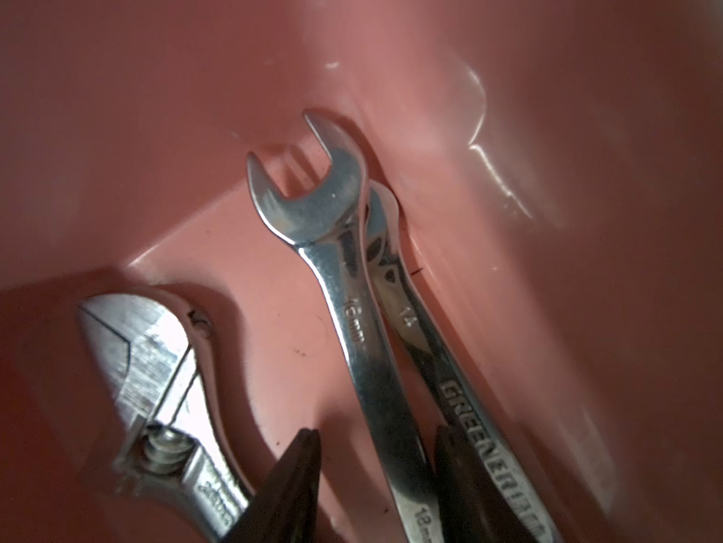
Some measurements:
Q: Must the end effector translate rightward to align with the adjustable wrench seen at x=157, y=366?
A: no
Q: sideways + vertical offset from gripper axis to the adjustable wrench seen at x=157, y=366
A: In gripper coordinates, pointing the fingers straight at the adjustable wrench seen at x=157, y=366 calls for a shift of 67 millimeters to the left and 23 millimeters up.
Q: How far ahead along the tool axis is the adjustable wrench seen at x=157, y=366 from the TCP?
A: The remaining forward travel before the fingers are even with the adjustable wrench seen at x=157, y=366 is 6 millimeters.
